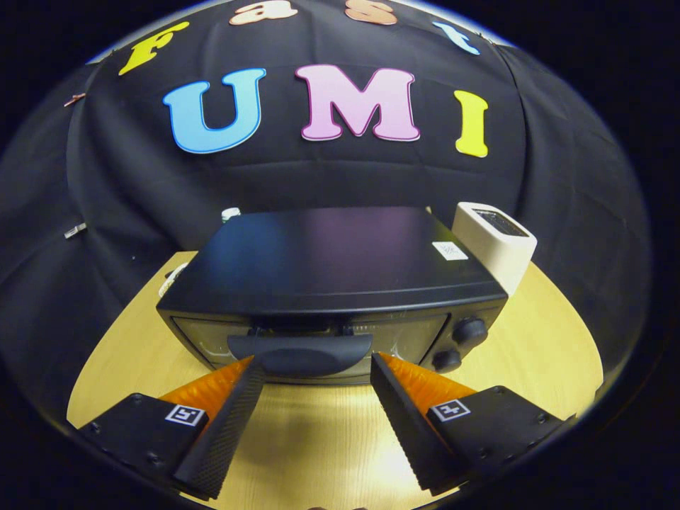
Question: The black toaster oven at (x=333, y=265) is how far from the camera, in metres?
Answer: 0.204 metres

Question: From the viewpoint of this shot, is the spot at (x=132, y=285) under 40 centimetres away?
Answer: no

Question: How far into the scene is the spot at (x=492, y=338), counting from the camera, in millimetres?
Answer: 305 millimetres

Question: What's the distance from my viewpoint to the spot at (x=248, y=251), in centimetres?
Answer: 22.7 centimetres

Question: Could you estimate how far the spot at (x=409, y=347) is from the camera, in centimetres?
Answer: 18.9 centimetres

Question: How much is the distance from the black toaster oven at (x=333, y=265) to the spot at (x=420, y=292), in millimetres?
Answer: 79 millimetres

